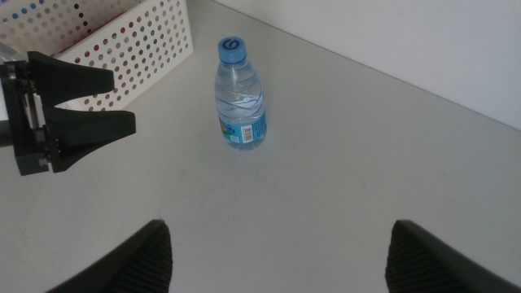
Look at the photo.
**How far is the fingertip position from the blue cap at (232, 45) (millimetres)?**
roughly 331 millimetres

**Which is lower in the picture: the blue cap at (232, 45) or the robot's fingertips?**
the robot's fingertips

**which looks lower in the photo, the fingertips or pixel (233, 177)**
the fingertips

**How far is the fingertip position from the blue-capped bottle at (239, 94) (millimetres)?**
roughly 339 millimetres

